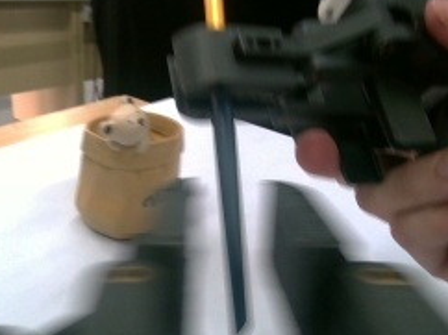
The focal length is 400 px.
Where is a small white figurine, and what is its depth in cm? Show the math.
Position in the image: (123, 128)
Endpoints: (111, 112), (145, 149)
Size in pixels = sqrt((145 - 111)**2 + (149 - 112)**2) = 50 px
Actual size ~ 3.3 cm
Distance = focal length * actual size / size in pixels = 400 * 3.3 / 50 = 26.4 cm
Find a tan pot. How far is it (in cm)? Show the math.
Position in the image: (123, 174)
Endpoints: (82, 169), (173, 180)
Size in pixels = sqrt((173 - 82)**2 + (180 - 169)**2) = 92 px
Actual size ~ 6.6 cm
Distance = focal length * actual size / size in pixels = 400 * 6.6 / 92 = 28.7 cm
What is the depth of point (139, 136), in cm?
26.4
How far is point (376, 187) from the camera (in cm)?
15.6
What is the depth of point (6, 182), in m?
0.363
